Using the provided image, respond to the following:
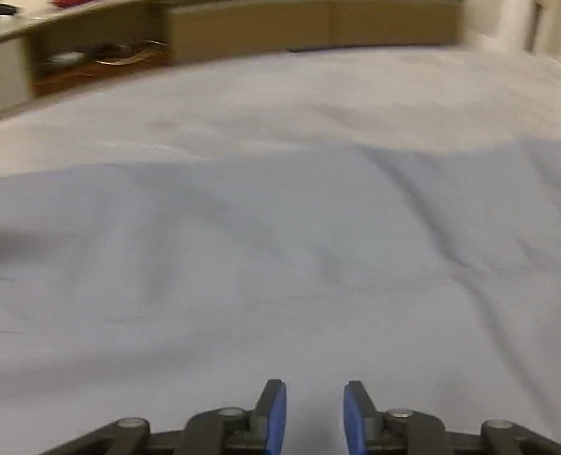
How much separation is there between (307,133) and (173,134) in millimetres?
124

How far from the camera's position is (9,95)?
1.306m

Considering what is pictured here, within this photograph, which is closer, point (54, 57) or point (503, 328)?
point (503, 328)

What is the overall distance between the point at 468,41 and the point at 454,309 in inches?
75.51

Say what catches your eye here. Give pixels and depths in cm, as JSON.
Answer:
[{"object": "grey marble table", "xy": [370, 91], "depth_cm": 48.7}, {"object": "grey garment", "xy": [249, 266], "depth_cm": 24.0}]

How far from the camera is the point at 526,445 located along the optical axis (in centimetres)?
7.3

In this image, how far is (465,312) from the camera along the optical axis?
209mm

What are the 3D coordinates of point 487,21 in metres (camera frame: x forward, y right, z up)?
(1.653, 0.865, 0.927)

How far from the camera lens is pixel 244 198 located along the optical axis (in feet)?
0.952

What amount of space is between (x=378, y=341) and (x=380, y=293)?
0.105 ft

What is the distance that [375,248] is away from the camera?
9.90 inches

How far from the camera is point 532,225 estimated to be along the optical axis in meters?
0.274

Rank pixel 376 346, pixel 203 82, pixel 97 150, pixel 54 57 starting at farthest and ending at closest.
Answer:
pixel 54 57
pixel 203 82
pixel 97 150
pixel 376 346

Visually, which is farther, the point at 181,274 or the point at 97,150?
the point at 97,150

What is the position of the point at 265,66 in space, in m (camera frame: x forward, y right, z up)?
(0.557, -0.022, 0.210)

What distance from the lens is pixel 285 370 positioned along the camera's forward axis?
0.595ft

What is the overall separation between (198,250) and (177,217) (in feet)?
0.117

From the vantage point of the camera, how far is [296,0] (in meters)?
1.444
